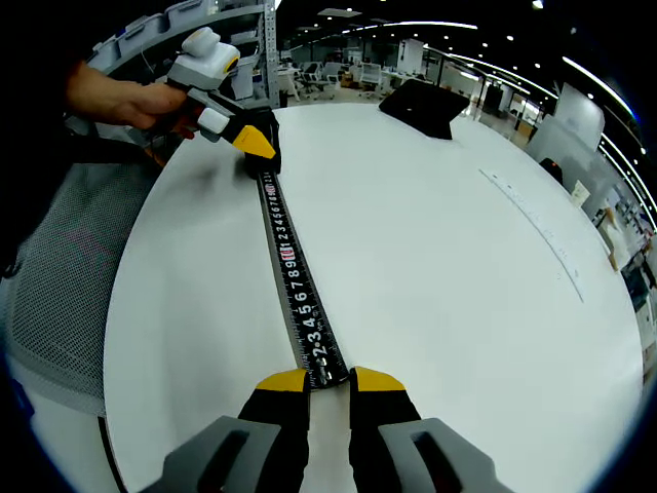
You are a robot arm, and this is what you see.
How far is the blade at <293, 267> from where the picture was taken?

I'd say 160 mm.

Does the camera see point <294, 252> from a shorter distance than point <304, 183>?

Yes

Do you think point <432, 162> or point <268, 274> is closer to the camera?

That's point <268, 274>.

What's the z-distance of point <439, 257> from the camera?

It's 182 mm away.

please estimate depth for point <230, 363>

125 mm from the camera.

Depth of point <430, 157> from the viewer?

It's roughly 305 mm from the lens.

I need the actual distance from point <230, 363> to the blade at <293, 267>, not the on-screen one.

Approximately 83 mm.

